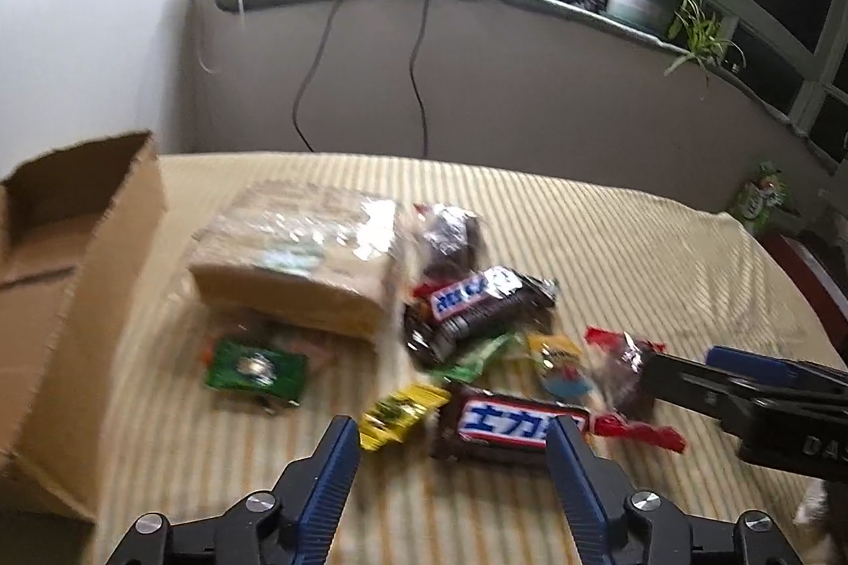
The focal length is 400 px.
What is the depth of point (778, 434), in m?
0.098
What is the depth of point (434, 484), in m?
0.159
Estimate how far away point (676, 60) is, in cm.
51.2
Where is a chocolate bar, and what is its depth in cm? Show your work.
Pixel: (492, 426)
Edges: (506, 463), (518, 397)
Apparent span = sqrt((518 - 506)**2 + (463 - 397)**2) = 67 px
True span ~ 2.9 cm
Depth = focal length * true span / apparent span = 400 * 2.9 / 67 = 17.3 cm
